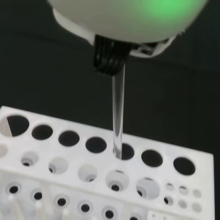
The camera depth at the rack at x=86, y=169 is 10.7 inches.
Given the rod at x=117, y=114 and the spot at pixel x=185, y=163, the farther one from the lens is the spot at pixel x=185, y=163.
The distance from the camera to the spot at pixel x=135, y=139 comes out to 11.3 inches.
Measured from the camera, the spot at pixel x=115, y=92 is 8.2 inches away.
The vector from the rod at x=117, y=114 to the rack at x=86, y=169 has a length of 3.0 inches.
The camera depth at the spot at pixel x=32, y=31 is 21.3 inches.
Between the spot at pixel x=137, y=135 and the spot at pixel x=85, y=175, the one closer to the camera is the spot at pixel x=85, y=175.
